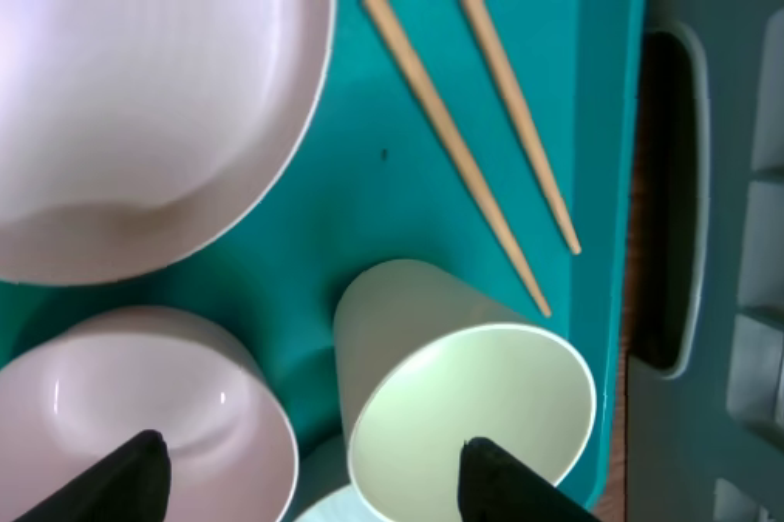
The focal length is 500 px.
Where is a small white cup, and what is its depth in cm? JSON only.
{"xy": [455, 372], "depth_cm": 19.7}
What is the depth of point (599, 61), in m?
0.189
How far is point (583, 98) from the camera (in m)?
0.197
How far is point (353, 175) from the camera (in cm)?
19.9
